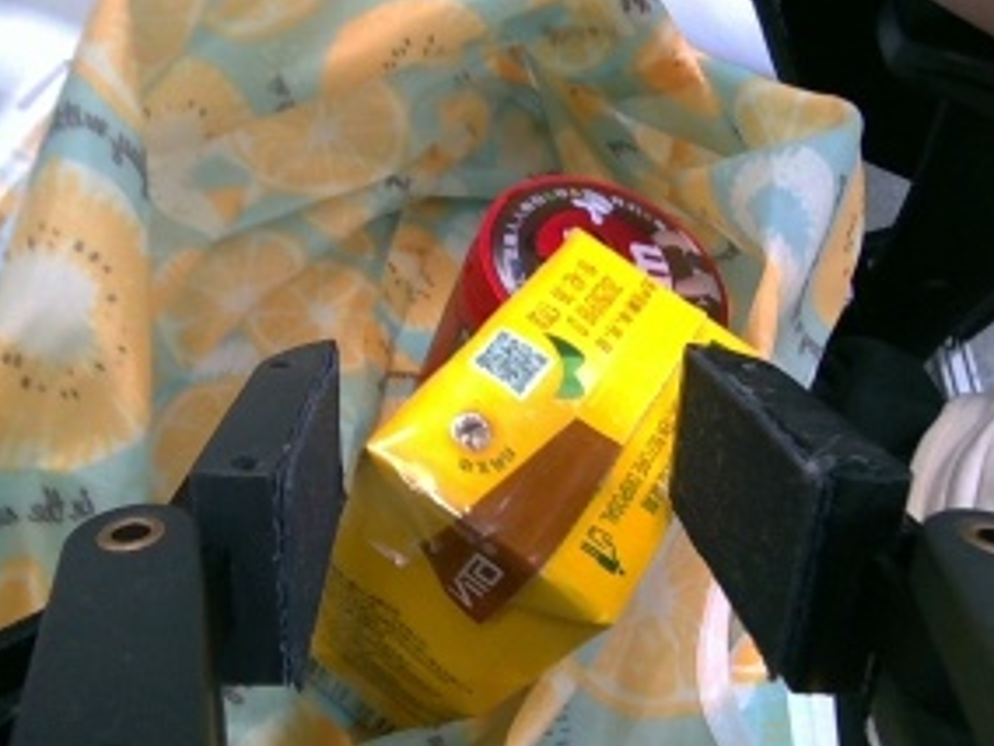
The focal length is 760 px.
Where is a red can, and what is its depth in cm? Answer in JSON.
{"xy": [551, 208], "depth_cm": 18.7}
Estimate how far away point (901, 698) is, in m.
0.07
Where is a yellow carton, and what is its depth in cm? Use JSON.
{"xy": [509, 506], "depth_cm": 10.1}
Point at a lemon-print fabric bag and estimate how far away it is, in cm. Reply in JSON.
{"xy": [302, 117], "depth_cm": 19.6}
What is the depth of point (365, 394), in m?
0.23
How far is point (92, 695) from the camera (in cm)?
5.3
